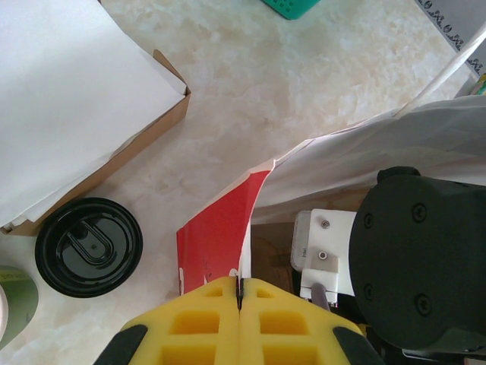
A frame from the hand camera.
[request] Pushing the black round lid rightward: does that bring it nearer the image centre?
[reply] yes
[request] Would turning the camera right swing it toward or away from the black round lid?
[reply] away from
[request] Would the cardboard box at (29, 228) mostly fit inside a crop of the image's left half?
[reply] yes
